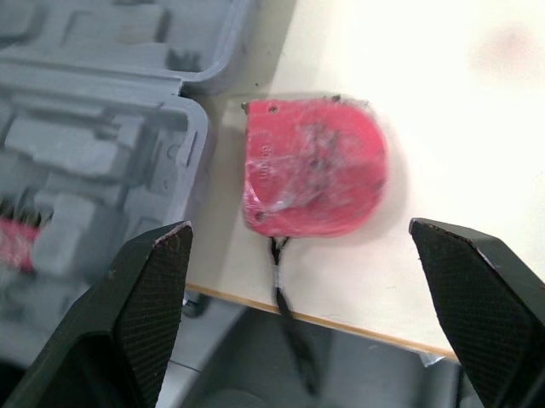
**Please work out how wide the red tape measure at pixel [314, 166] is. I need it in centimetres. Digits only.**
6.3

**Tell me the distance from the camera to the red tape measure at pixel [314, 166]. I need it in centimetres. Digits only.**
14.6

